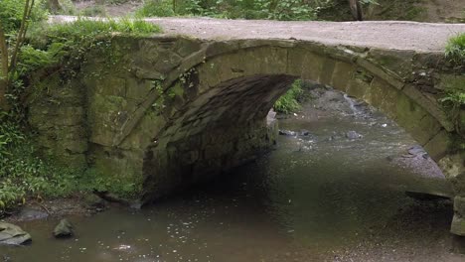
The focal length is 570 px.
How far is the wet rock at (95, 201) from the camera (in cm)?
866.4
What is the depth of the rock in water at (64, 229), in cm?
764.5
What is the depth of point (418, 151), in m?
11.711
